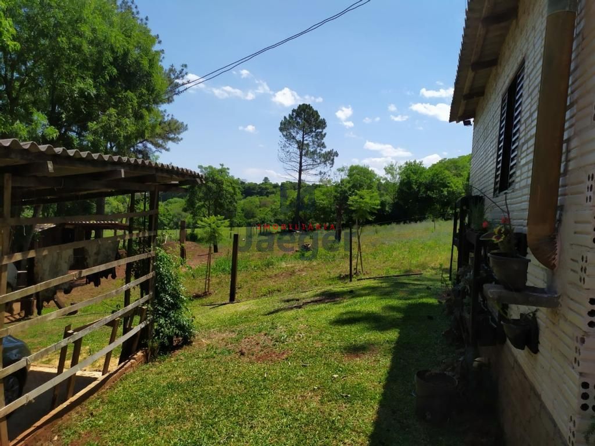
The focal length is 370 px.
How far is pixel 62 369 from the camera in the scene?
13.5 ft

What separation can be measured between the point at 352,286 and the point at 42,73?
11959 millimetres

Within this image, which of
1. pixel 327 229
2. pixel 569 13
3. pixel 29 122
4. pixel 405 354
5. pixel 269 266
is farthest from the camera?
pixel 327 229

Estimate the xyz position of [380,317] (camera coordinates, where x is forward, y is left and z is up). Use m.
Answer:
(6.56, -1.49, -1.70)

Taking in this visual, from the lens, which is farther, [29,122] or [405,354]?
[29,122]

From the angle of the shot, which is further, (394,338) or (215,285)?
(215,285)

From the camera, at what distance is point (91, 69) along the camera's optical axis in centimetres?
1285

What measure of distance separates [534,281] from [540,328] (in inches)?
14.5

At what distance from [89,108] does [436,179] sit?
27975 millimetres

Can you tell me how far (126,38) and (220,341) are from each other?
1379 cm

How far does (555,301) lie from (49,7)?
49.2 feet

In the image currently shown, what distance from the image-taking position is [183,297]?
19.5 feet

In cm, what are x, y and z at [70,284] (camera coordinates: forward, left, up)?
(833, 518, -140)

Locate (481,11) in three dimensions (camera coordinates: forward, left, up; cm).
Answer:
(354, -178, 205)

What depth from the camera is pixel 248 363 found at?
16.3 ft

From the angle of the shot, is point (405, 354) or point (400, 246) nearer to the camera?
point (405, 354)

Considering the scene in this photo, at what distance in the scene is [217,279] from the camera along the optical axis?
14.5 meters

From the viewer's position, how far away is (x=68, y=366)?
18.8 ft

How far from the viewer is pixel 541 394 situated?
227cm

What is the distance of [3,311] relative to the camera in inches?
122

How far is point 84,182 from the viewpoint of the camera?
13.4ft

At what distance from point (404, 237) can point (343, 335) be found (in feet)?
49.6

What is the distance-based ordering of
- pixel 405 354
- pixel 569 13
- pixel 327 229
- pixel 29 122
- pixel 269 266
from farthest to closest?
pixel 327 229 > pixel 269 266 > pixel 29 122 > pixel 405 354 > pixel 569 13
